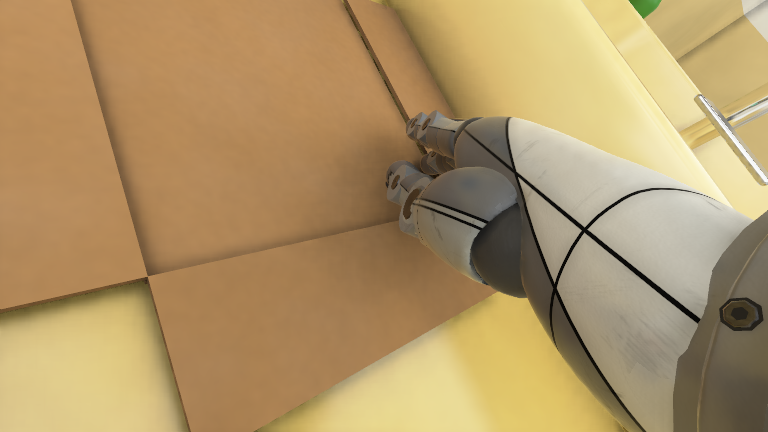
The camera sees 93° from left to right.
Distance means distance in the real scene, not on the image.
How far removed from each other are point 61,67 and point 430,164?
177mm

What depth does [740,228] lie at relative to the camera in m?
0.056

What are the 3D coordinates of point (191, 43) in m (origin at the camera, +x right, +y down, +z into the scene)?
(-0.098, -0.088, 0.187)

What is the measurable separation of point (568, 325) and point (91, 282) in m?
0.132

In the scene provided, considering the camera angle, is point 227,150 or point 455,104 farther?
point 455,104

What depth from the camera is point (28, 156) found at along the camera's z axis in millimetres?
120

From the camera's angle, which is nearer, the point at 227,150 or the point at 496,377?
the point at 227,150

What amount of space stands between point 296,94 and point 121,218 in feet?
0.395

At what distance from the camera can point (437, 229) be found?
99 mm

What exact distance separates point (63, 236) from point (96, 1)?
0.120 meters

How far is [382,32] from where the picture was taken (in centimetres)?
30.3

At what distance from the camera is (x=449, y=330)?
20.3 centimetres

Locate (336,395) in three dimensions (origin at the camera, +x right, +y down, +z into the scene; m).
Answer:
(-0.019, 0.073, 0.150)

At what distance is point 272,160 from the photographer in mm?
183

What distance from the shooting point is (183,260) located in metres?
0.137

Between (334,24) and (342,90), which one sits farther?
(334,24)

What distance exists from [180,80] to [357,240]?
0.370 ft

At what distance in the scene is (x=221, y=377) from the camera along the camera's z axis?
0.122m

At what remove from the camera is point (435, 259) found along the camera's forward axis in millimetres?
211

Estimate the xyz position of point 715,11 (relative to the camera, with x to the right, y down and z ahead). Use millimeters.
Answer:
(1269, -783, 1408)

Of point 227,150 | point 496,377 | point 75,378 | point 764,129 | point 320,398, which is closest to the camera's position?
point 75,378

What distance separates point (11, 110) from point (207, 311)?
9.3 cm

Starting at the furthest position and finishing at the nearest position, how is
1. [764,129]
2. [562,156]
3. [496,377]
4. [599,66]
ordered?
[764,129] → [599,66] → [496,377] → [562,156]
